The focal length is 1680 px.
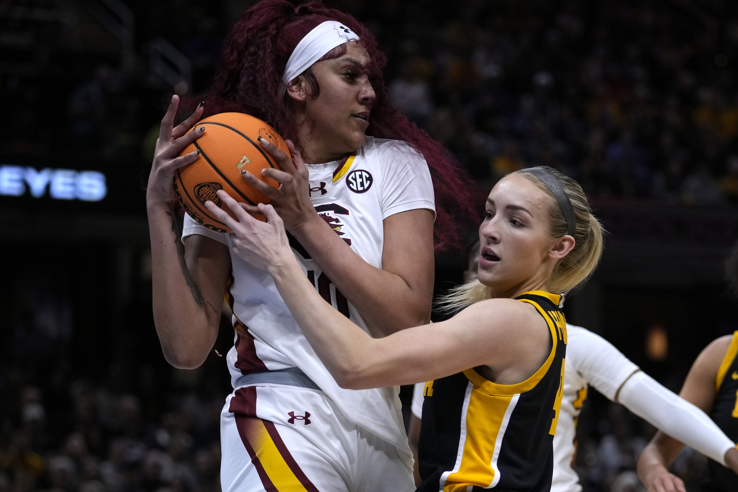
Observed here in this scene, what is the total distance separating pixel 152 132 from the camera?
19797mm

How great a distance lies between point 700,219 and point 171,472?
857 cm

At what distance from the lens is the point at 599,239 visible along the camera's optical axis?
4984 millimetres

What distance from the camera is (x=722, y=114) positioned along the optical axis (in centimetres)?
2653

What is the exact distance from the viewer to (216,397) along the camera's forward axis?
2023 centimetres

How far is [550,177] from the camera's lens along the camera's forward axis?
4.82 meters

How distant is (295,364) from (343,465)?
1.00 feet

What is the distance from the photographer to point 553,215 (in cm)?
467

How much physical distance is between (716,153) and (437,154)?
2021 centimetres

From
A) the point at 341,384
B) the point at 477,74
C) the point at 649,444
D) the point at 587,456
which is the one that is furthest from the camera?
the point at 477,74

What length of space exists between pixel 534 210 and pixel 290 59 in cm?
87

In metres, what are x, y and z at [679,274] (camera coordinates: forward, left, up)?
(27.58, -5.10, -0.47)

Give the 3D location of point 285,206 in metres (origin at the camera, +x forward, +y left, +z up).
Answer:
(4.40, 0.22, 0.10)

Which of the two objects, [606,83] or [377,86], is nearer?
[377,86]

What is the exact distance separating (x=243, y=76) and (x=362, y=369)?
1.24 meters

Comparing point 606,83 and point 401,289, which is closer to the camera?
point 401,289

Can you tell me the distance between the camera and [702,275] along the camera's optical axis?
26469mm

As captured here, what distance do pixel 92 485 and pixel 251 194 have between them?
1122 cm

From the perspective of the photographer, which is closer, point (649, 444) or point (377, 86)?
point (377, 86)

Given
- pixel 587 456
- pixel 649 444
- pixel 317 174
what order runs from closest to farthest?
pixel 317 174
pixel 649 444
pixel 587 456

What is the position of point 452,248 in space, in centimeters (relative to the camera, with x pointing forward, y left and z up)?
(589, -29, -1)

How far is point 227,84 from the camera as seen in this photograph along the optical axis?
5145mm

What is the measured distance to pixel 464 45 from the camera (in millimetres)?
27500
